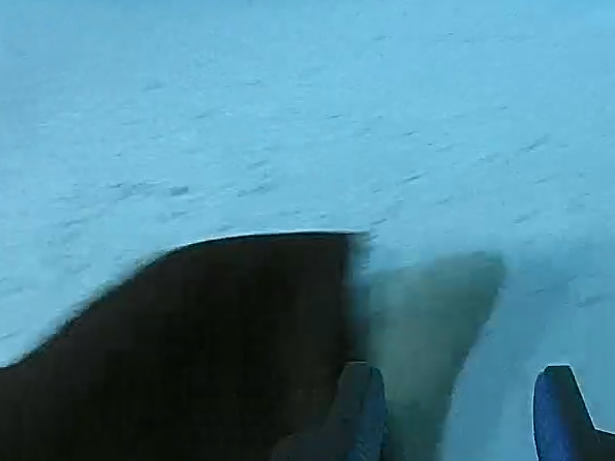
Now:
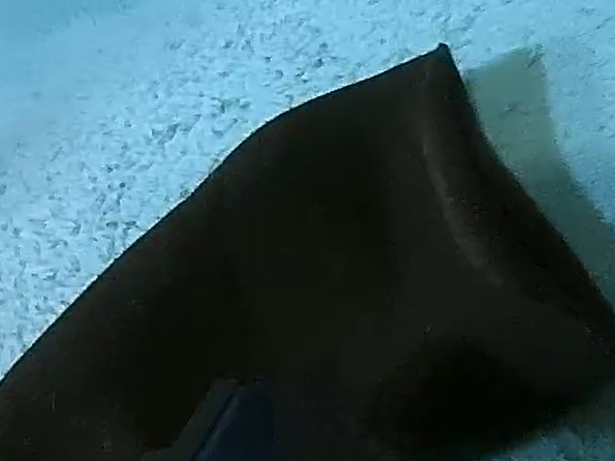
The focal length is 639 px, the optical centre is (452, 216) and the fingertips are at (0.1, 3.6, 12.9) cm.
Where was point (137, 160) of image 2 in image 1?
[94, 204]
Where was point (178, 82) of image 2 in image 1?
[145, 134]
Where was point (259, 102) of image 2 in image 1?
[209, 203]
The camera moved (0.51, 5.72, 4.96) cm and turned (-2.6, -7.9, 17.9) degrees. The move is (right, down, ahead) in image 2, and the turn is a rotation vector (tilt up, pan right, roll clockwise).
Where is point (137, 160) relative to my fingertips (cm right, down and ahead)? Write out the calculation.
Same point in image 1: (94, 204)
Lens distortion: too large to triangulate
Depth by eye ≈ 27.3 cm
Right of the camera ≈ -14.8 cm
Down from the camera ≈ -2.6 cm
From the fingertips = (right, down, depth) - fingertips = (-14.8, -2.6, 27.3) - (0.1, 3.6, 12.9) = (-14.9, -6.2, 14.4) cm
Between the fingers? no
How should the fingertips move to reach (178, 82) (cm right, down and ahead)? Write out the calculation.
Same point in image 1: (145, 134)
Lens distortion: too large to triangulate
Depth by eye ≈ 30.6 cm
Right of the camera ≈ -14.3 cm
Down from the camera ≈ -7.0 cm
From the fingertips = (right, down, depth) - fingertips = (-14.3, -7.0, 30.6) - (0.1, 3.6, 12.9) = (-14.4, -10.6, 17.7) cm
Between the fingers? no
